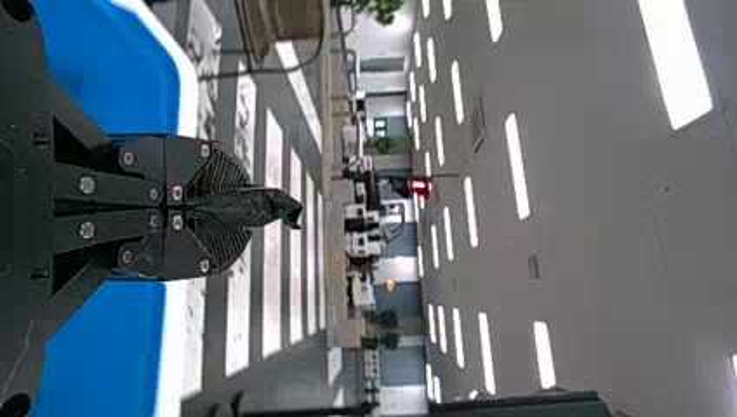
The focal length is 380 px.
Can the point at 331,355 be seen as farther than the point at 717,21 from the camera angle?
Yes

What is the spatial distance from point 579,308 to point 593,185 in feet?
3.493

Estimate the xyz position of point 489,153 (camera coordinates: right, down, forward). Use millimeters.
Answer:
(1701, -751, 5342)

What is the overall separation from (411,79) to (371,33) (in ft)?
6.573

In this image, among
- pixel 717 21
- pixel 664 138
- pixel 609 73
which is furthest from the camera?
pixel 609 73

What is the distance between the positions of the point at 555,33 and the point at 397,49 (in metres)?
8.866

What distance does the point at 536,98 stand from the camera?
3.746m

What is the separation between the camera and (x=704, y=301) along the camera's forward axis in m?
1.918

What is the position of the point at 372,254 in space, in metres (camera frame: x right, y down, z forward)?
(0.086, 1.243, 9.751)

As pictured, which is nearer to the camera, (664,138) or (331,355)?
(664,138)

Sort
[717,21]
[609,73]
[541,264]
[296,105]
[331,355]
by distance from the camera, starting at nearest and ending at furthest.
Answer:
[717,21] < [609,73] < [541,264] < [296,105] < [331,355]

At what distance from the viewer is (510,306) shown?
4.841m

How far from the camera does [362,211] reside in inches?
359.94

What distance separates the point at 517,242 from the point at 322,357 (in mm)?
3171

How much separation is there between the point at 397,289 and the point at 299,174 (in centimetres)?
844.0

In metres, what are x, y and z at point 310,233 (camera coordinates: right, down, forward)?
(-0.822, 0.378, 5.238)

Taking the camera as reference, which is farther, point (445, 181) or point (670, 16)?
point (445, 181)

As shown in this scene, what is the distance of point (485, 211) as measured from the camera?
5693mm

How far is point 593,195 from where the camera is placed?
2867mm

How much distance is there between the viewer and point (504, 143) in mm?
4692

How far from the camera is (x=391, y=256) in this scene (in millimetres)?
12450

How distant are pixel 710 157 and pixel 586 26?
1475 millimetres

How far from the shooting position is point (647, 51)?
2.222 meters
